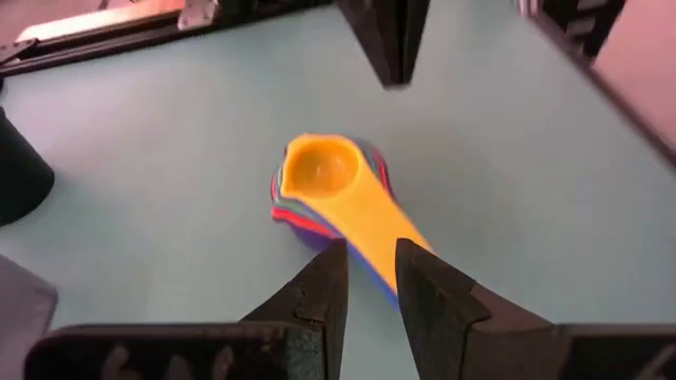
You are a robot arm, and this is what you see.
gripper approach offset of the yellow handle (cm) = 12.0
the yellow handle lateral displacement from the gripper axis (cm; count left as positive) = +1.6
